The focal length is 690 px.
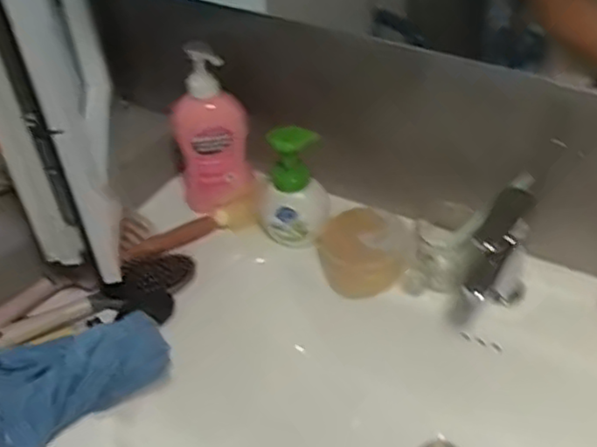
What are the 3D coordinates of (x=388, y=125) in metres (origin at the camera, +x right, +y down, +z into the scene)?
(0.126, -0.136, 0.949)

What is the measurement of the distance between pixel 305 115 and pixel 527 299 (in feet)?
1.165

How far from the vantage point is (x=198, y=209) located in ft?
3.124

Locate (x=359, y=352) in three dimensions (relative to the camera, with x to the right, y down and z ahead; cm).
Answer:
(7.8, 16.0, 85.8)

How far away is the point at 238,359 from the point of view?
862mm

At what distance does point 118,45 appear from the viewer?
868 mm

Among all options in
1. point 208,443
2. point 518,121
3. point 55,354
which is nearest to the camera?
point 55,354

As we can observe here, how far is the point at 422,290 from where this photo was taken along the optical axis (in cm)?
83.9

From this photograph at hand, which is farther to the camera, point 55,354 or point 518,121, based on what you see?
point 518,121

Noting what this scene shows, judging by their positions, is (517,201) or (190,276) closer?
(517,201)

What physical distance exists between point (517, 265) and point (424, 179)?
288 millimetres

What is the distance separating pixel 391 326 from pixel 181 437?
0.899ft

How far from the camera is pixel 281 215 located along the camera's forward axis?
33.83 inches

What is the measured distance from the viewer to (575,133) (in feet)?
2.619

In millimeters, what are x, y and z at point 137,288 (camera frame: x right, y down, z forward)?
(-184, 76, 847)

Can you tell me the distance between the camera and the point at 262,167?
939mm

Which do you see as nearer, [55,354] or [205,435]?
[55,354]

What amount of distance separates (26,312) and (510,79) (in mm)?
686

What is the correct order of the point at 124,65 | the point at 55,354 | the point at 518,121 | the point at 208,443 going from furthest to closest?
1. the point at 518,121
2. the point at 124,65
3. the point at 208,443
4. the point at 55,354

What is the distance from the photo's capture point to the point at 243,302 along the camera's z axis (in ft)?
2.874

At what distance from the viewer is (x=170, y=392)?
0.833 m

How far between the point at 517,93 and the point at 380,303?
1.264ft

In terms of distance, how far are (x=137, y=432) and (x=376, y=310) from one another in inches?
11.93
